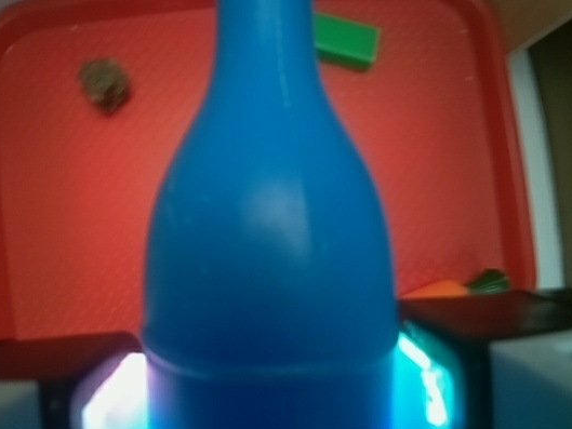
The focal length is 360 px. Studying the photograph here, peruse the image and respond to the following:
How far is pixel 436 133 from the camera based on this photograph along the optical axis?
27.4 centimetres

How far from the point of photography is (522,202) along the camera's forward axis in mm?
266

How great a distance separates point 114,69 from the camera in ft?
0.756

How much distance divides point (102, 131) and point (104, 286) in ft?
0.366

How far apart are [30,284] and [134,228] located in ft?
0.282

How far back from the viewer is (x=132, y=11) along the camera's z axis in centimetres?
25.0

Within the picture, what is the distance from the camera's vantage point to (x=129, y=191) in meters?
0.247

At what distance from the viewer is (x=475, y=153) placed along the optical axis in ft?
0.907

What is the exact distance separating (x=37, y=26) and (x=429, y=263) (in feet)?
1.115

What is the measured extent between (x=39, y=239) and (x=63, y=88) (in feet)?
0.365

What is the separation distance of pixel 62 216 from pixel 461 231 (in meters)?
0.293

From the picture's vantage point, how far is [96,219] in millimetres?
244

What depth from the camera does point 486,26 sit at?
0.275 meters

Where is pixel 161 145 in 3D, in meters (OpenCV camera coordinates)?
(-0.089, -0.050, 0.251)

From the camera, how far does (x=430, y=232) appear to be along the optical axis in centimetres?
26.8

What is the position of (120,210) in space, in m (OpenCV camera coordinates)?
(-0.117, -0.003, 0.246)

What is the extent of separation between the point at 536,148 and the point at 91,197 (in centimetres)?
34.8

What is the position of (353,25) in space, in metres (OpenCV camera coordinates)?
(0.049, -0.138, 0.262)
